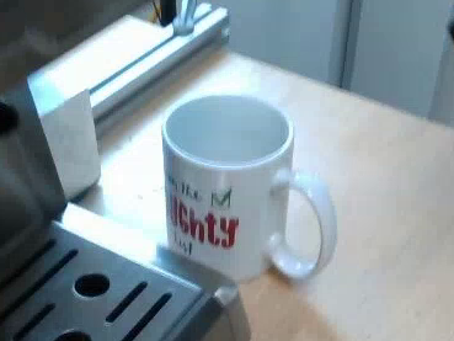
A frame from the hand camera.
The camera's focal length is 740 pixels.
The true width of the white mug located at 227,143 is 10 centimetres.
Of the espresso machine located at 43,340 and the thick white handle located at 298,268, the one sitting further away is the thick white handle.
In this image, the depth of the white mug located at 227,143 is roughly 50 centimetres.
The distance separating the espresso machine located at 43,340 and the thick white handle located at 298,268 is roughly 18 centimetres.
